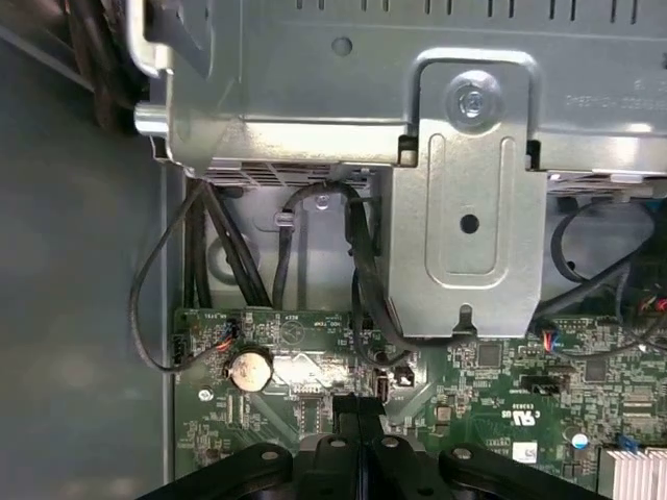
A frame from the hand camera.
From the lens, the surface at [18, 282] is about 0.105 m away.
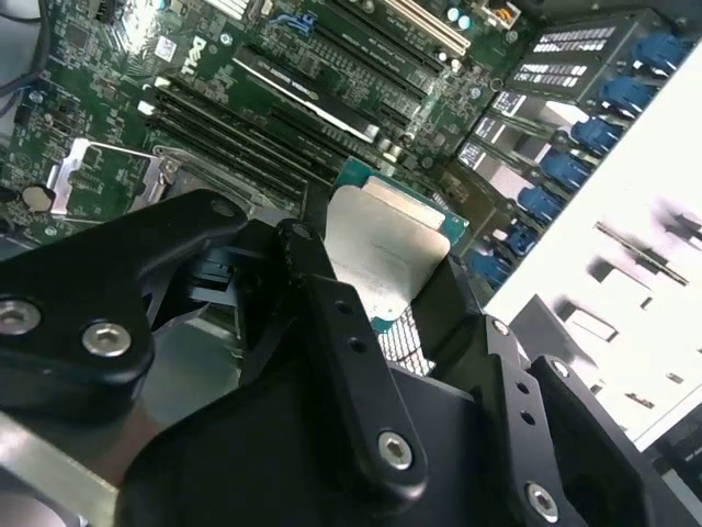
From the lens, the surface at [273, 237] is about 0.114 m away.
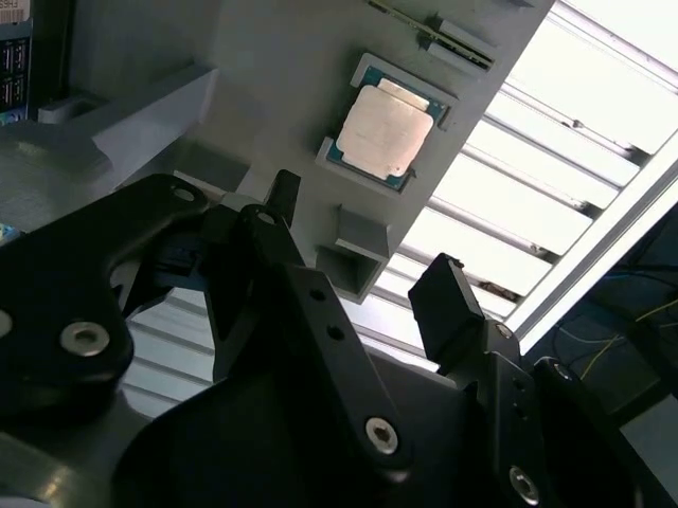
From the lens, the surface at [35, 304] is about 0.060 m away.
